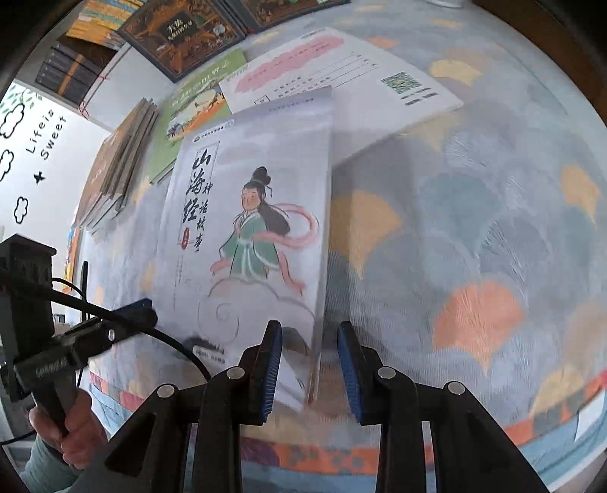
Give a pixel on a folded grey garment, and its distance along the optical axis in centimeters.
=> This image doesn't seem to have a folded grey garment in it.
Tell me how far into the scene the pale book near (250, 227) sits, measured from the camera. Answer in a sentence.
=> It's 15.4 cm away.
